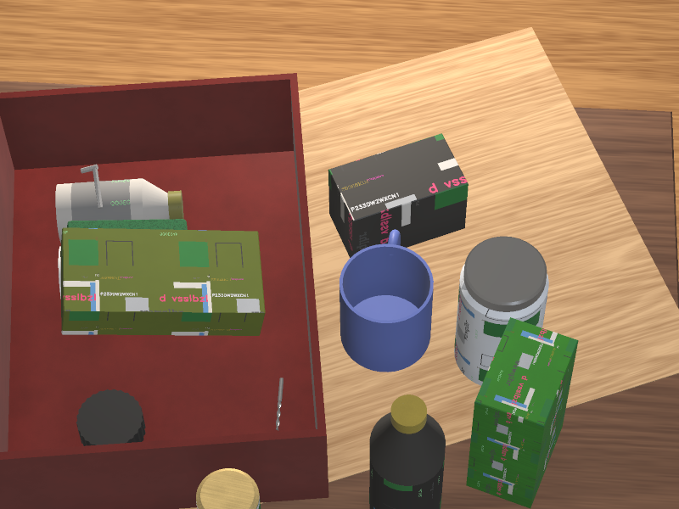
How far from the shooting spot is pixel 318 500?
170.6 cm

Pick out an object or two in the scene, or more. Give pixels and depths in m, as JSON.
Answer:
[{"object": "bottle", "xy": [406, 458], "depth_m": 1.567}]

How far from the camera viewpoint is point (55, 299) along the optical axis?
1823mm

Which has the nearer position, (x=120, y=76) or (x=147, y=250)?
(x=147, y=250)

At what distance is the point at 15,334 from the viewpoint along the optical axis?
5.911 ft

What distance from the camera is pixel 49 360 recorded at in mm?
1785

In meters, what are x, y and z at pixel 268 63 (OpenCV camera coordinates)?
(-0.109, -0.294, 2.880)

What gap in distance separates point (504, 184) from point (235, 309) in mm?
361

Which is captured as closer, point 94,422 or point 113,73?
point 94,422

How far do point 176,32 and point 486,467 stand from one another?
4.638ft

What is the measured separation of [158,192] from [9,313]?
186 millimetres

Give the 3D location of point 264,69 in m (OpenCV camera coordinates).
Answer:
(-0.115, -0.285, 2.874)

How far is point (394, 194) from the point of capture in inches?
70.71

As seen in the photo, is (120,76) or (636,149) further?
(120,76)

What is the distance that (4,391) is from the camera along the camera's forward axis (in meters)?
1.74

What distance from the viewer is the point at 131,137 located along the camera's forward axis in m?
1.88

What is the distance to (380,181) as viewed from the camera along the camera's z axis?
1.80m

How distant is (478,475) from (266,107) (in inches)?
17.03
